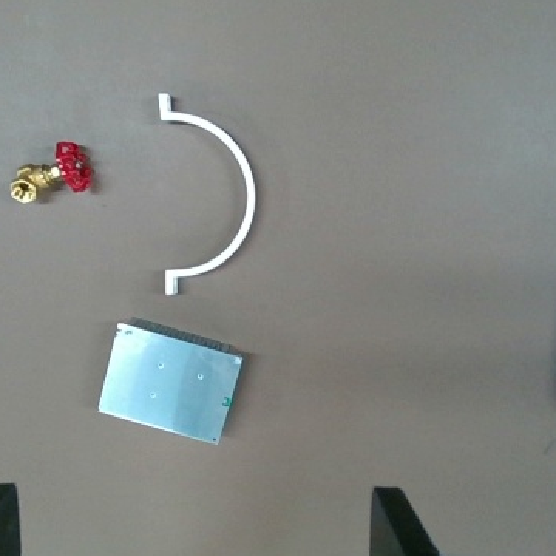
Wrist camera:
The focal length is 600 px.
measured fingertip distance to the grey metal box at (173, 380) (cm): 45
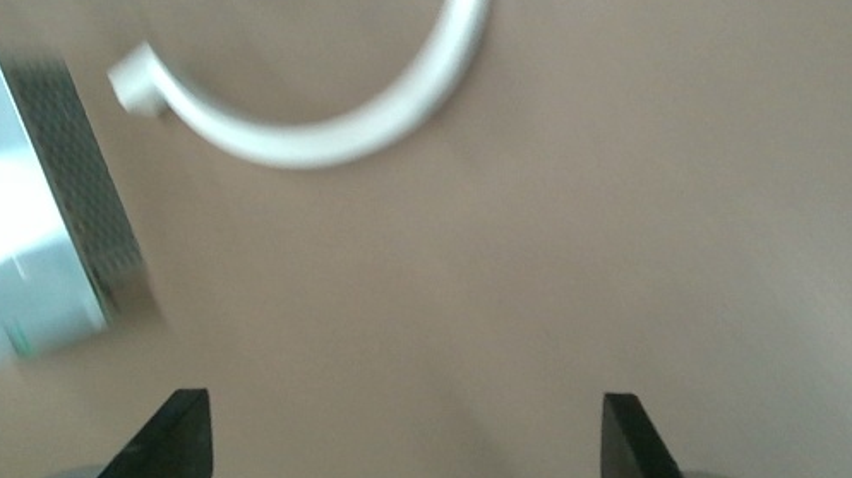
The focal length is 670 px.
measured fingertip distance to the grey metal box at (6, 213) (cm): 23
